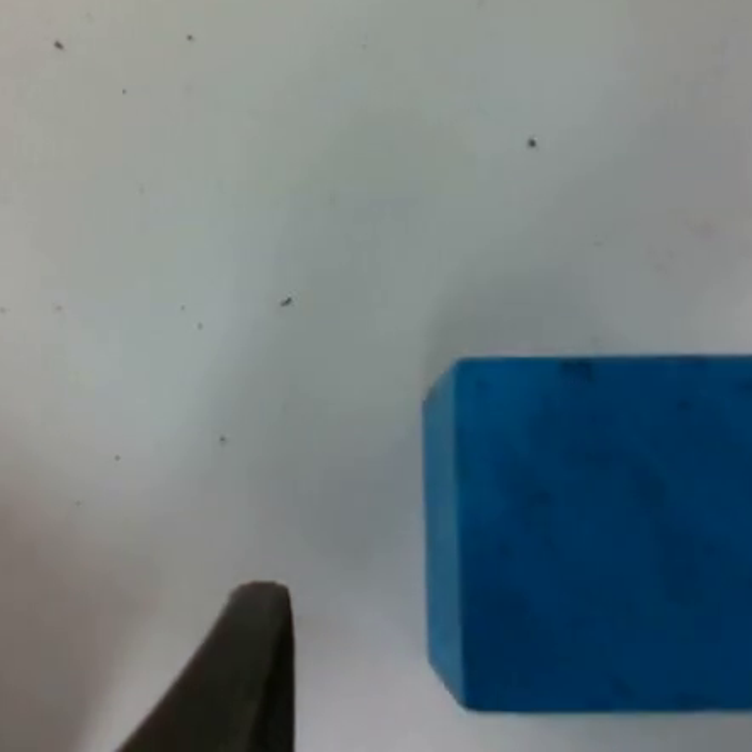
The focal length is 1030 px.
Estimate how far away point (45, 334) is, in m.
0.198
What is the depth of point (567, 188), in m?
0.207
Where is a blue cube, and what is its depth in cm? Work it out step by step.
Position in the image: (621, 531)
Edge pixels: (619, 358), (623, 711)
Apparent size = sqrt((623 - 619)^2 + (711 - 358)^2) = 353 px
Physical size ≈ 4.9 cm
Depth = focal length * physical size / apparent size = 1030 * 4.9 / 353 = 14.3 cm
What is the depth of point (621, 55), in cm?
21.2
